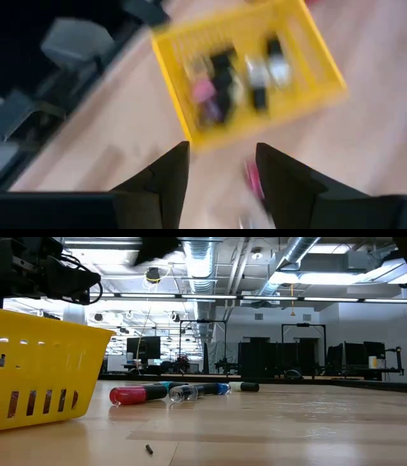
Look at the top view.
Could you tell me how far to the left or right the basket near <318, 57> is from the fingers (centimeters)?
10.0 centimeters to the right

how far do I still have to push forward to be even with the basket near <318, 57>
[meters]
0.107 meters

